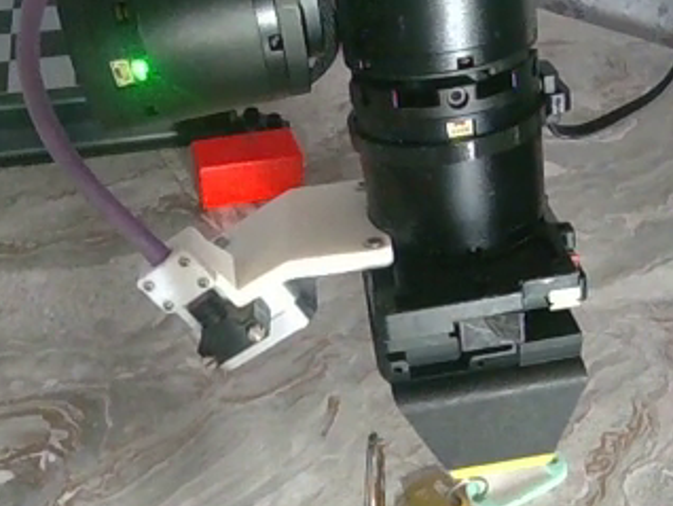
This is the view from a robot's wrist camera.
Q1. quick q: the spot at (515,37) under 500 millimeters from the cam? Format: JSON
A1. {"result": true}

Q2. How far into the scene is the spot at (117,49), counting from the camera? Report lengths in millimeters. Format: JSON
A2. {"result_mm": 208}

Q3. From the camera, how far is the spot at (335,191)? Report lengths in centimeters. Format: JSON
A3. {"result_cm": 27}

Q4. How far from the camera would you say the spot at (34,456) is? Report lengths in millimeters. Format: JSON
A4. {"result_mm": 352}

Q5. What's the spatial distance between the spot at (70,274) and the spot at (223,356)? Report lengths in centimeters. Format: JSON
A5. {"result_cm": 20}

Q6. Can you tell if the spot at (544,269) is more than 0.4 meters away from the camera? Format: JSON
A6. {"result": false}

